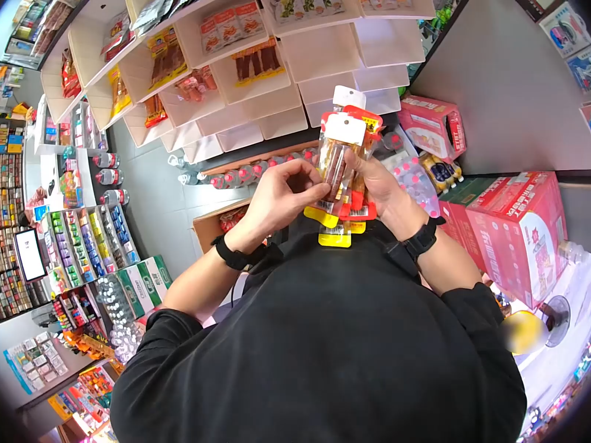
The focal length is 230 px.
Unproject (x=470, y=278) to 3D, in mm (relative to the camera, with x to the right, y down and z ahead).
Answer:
(297, 104, 291)

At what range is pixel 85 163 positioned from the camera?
1197 millimetres

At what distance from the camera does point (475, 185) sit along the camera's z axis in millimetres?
816

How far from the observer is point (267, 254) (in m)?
0.364

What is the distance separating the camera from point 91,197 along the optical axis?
1.241 meters

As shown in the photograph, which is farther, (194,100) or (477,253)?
(477,253)

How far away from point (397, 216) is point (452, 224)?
2.840 feet

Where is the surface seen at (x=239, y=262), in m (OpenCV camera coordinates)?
(-0.086, 0.064, 0.340)

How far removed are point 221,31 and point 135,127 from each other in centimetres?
54.7

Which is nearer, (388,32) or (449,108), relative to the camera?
(388,32)

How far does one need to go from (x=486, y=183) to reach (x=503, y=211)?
399 mm

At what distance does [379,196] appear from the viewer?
344 mm

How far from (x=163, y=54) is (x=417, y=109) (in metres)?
1.045

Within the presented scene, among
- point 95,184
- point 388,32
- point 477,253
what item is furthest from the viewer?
point 95,184

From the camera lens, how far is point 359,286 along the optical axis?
29.4 centimetres

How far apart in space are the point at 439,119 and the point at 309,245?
30.89 inches

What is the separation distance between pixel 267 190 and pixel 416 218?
241 mm

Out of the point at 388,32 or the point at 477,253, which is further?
the point at 477,253

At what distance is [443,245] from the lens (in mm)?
313

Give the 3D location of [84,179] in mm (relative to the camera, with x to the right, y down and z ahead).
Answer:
(-1643, -272, 1157)

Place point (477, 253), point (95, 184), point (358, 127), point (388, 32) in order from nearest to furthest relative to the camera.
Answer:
point (358, 127) < point (388, 32) < point (477, 253) < point (95, 184)

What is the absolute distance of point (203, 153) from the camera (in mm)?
1073

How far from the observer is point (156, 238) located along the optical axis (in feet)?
5.316
